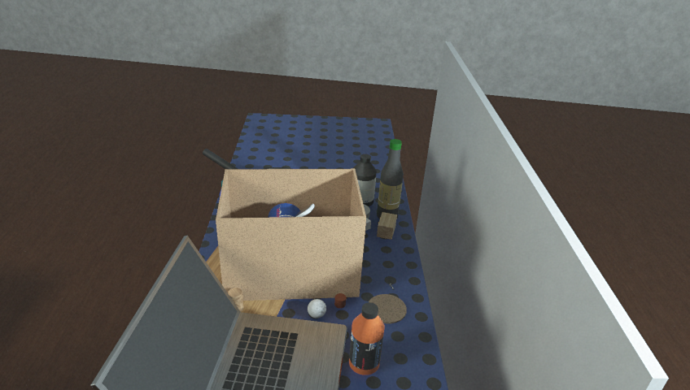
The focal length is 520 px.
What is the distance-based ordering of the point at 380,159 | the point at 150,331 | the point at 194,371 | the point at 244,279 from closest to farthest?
1. the point at 150,331
2. the point at 194,371
3. the point at 244,279
4. the point at 380,159

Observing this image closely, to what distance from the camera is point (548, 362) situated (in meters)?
0.936

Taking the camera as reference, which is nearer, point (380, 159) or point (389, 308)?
point (389, 308)

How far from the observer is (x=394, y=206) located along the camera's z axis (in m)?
1.408

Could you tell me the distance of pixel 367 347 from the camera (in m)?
0.953

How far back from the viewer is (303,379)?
37.97 inches

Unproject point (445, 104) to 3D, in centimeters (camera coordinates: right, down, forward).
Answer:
(35.5, -32.0, 182.9)

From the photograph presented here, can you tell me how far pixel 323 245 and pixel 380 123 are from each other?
984 mm

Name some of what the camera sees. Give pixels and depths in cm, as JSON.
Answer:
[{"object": "block", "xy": [386, 225], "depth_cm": 134.7}, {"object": "bottle", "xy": [366, 340], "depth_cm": 94.4}]

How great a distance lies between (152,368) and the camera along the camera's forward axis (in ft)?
2.691

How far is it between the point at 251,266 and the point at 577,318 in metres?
0.630

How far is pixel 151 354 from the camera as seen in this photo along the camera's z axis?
82.7 centimetres

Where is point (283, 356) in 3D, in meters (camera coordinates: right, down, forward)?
(-0.119, 0.314, 1.007)

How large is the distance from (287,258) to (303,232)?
0.075 m

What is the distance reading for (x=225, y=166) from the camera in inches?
60.45

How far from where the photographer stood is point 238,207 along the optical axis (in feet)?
4.077

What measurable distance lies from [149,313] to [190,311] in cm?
10.8

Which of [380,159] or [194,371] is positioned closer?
[194,371]
